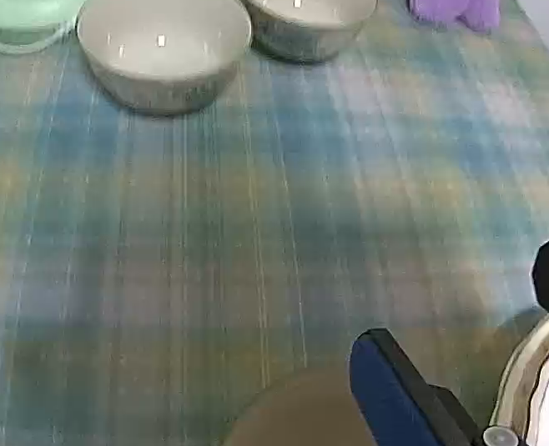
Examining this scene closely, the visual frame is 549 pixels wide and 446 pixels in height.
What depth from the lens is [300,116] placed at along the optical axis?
0.41m

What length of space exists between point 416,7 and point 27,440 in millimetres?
528

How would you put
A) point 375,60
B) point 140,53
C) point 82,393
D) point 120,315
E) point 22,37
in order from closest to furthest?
point 82,393
point 120,315
point 140,53
point 22,37
point 375,60

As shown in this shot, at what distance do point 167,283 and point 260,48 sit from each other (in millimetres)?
241

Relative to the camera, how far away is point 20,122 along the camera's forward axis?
355mm

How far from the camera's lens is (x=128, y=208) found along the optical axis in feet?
1.10

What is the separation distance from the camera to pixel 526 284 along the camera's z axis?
0.36 meters

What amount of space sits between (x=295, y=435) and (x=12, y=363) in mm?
169

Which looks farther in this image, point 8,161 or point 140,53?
point 140,53

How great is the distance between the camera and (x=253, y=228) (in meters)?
0.34

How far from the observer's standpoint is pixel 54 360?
0.896 feet

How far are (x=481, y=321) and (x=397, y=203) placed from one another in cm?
10.7

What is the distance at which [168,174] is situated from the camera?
13.99 inches

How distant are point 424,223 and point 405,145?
0.243 feet

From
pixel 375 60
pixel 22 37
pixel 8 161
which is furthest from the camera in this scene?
pixel 375 60

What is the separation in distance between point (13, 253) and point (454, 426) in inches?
11.65

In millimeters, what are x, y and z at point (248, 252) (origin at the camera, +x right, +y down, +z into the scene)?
(-17, 19, 335)

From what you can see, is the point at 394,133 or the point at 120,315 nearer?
the point at 120,315

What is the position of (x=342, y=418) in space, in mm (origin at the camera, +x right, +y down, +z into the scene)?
(35, 93, 232)

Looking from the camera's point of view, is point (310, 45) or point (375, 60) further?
point (375, 60)

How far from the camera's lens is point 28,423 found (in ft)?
0.82

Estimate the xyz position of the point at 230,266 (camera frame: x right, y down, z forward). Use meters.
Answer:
(-0.028, 0.028, 0.327)

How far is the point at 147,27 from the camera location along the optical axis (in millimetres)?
371
